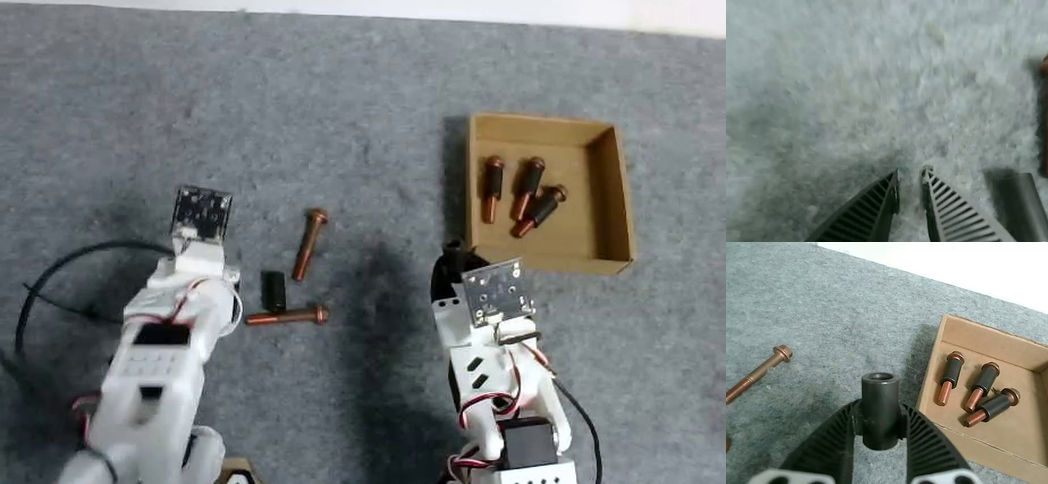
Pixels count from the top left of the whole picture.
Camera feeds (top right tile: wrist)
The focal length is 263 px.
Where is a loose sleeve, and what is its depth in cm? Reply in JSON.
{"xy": [1022, 208], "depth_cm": 12.8}
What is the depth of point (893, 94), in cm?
17.1
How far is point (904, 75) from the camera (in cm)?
17.5
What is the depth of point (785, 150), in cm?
17.0
